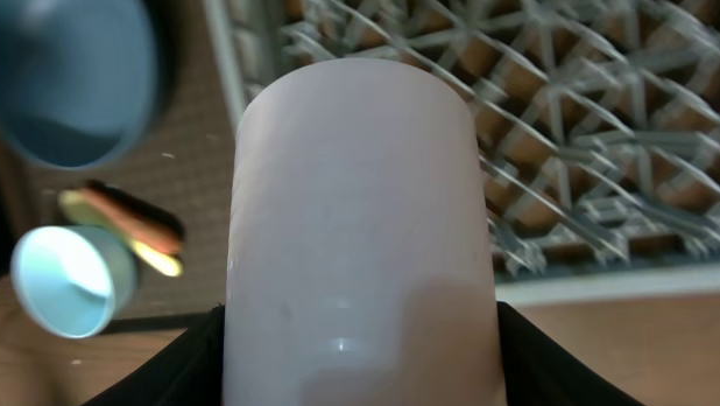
The surface at (403,322) lies at roughly 7.0 centimeters from the camera.
The surface at (542,299) appears at a camera distance of 30.3 centimeters.
Out of the surface at (72,334) and the surface at (614,322), the one further from the camera is the surface at (72,334).
Along the camera's viewing axis, the surface at (327,27) is 31.2 centimeters out.
From the viewpoint of this photo, the surface at (509,173) is 31.0 centimeters away.
